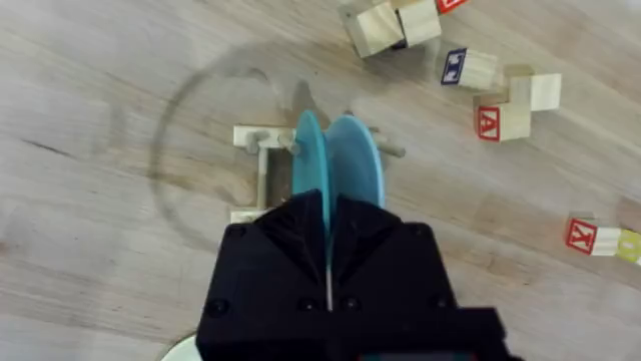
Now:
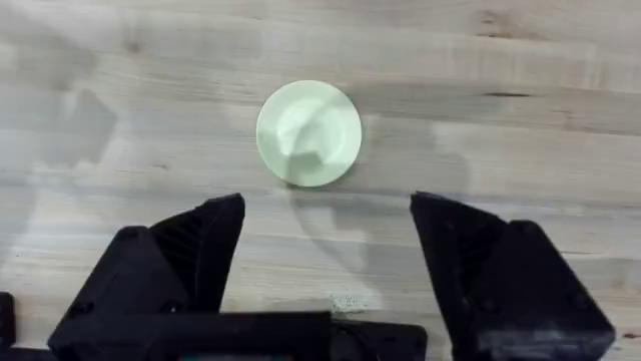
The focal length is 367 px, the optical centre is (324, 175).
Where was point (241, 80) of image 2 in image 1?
[150, 312]
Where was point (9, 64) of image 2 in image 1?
out of view
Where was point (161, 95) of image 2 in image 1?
[25, 313]
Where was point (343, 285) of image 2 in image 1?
out of view
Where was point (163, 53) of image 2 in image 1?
[44, 262]
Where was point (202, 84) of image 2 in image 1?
[93, 308]
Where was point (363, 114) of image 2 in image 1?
out of view
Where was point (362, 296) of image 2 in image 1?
out of view
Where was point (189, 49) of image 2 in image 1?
[86, 264]
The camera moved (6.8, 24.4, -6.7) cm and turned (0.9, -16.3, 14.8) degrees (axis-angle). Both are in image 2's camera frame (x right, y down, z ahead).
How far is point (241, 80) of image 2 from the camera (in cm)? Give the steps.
Same point in image 1: (150, 312)
Lens distortion: small
With the camera's turn undone = (150, 312) rotated by (-0.9, 16.3, -14.8) degrees = (301, 333)
Parallax in y = 333 - 80 = 253 px
Pixels from centre = 333 - 175 = 158 px
Depth = (focal length × move down - pixels from centre × move ahead) / parallax = (367 × 24.4 - 158 × (-6.7)) / 253 = (8954.8 - (-1058.6)) / 253 = 10013.4 / 253 = 39.6 cm
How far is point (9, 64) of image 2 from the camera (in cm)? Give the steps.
Same point in image 1: out of view, so can't triangulate
Estimated depth ≈ 39.6 cm
